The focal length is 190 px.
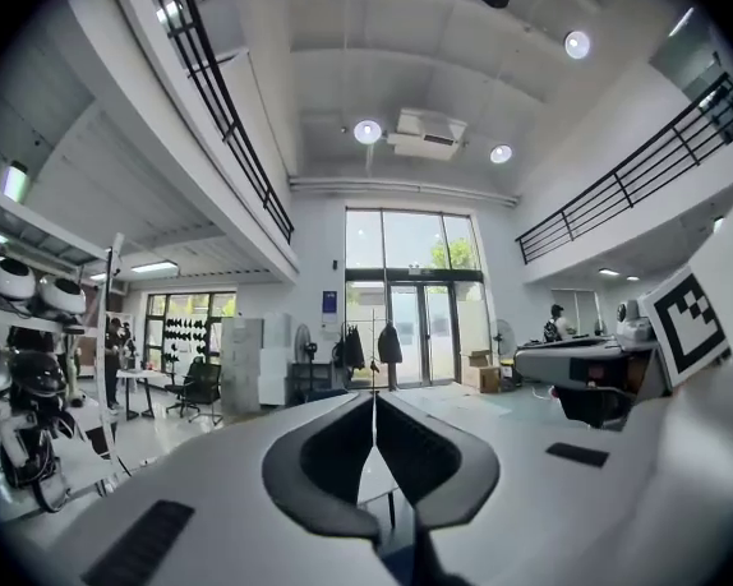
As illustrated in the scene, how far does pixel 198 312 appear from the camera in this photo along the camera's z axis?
400.3 centimetres

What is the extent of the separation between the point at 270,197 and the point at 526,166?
21.332 feet

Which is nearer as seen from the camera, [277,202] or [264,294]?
[277,202]

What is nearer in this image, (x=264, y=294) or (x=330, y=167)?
(x=264, y=294)

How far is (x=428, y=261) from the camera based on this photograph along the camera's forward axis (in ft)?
15.474

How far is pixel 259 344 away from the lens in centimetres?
332.7

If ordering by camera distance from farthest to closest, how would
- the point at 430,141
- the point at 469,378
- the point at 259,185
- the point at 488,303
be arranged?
the point at 488,303
the point at 469,378
the point at 430,141
the point at 259,185

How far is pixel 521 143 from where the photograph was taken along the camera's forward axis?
3569 millimetres

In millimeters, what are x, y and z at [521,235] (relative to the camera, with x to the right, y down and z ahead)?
(4462, -1689, 4548)

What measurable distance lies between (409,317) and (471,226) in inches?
130.14

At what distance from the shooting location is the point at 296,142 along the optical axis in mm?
3757

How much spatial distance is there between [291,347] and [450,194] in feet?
17.675

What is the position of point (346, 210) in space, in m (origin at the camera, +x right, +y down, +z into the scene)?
(-0.528, -2.191, 4.863)

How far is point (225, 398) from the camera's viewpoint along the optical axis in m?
2.979

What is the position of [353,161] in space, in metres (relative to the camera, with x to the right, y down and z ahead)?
(-0.387, -3.621, 4.732)

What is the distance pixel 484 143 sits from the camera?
388.5 cm

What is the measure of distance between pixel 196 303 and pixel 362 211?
16.240ft

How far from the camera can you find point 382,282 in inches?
175.72

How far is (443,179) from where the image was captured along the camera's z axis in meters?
4.737

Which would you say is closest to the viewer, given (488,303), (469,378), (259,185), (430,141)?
(259,185)

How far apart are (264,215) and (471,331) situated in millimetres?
4946

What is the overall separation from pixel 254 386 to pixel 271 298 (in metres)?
1.830

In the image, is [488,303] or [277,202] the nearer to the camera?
[277,202]
